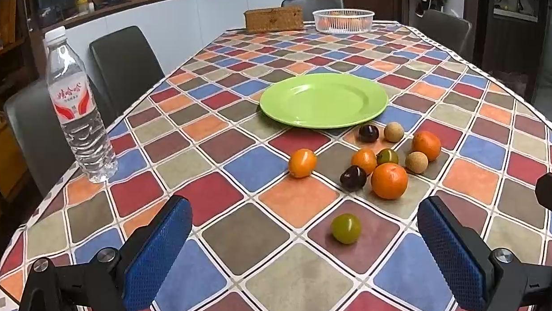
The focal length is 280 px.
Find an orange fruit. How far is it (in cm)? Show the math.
Location: (388, 179)
Edges: (389, 162), (389, 199)
Size in pixels = 199 − 162 = 37 px
Physical size ≈ 3.8 cm
Distance from the camera = focal length × physical size / size in pixels = 280 × 3.8 / 37 = 28.8 cm
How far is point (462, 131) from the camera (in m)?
0.39
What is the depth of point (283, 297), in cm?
18.7
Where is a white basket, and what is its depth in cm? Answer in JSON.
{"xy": [329, 20], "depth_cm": 103.7}
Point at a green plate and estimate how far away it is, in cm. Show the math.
Location: (311, 101)
Edges: (260, 100), (388, 100)
Size in pixels = 388 − 260 = 128 px
Physical size ≈ 21.9 cm
Distance from the camera = focal length × physical size / size in pixels = 280 × 21.9 / 128 = 47.9 cm
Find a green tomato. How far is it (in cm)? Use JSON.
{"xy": [346, 228], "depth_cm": 22.5}
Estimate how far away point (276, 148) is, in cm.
37.8
